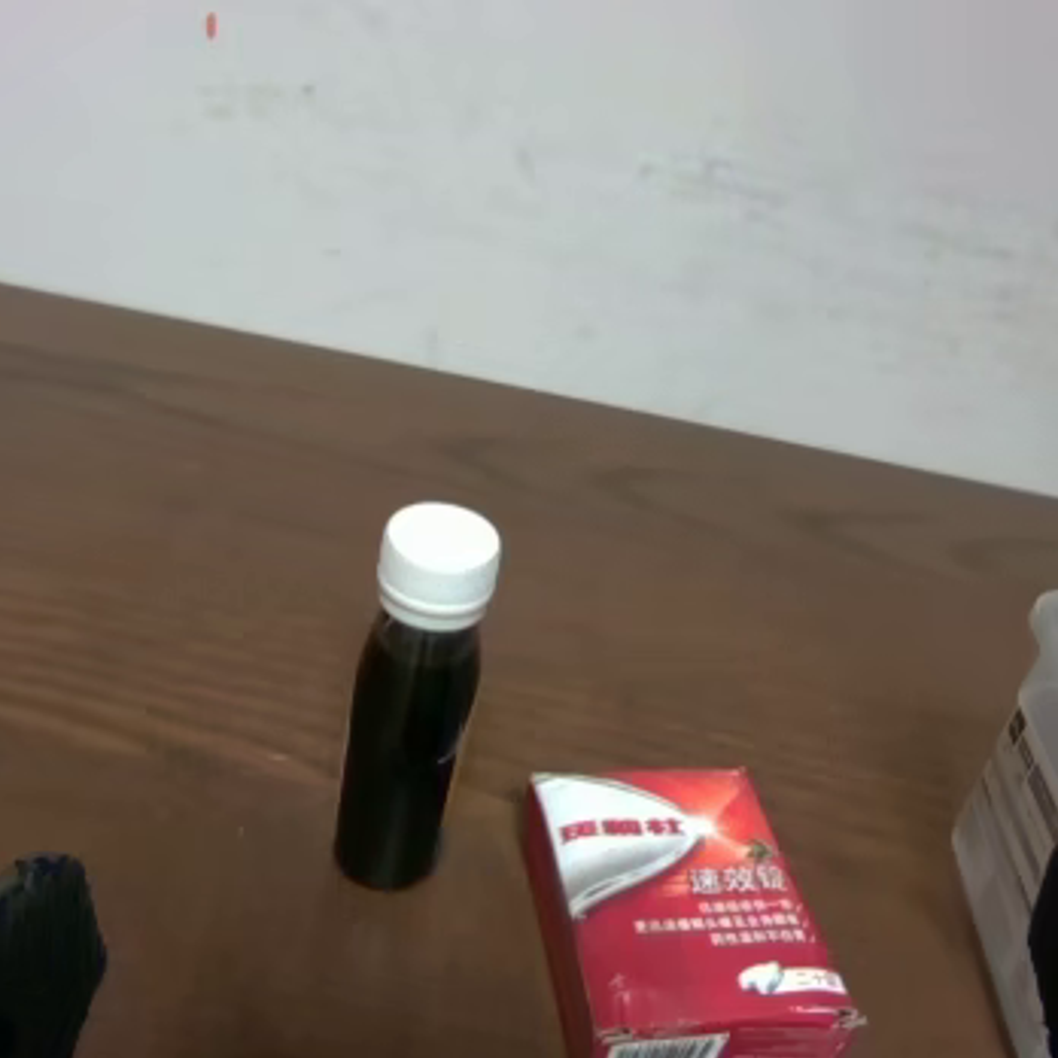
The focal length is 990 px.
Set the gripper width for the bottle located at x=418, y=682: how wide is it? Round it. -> approx. 3 cm
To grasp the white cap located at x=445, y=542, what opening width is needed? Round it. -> approx. 3 cm
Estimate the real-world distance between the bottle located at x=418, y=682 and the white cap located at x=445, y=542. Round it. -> approx. 4 cm
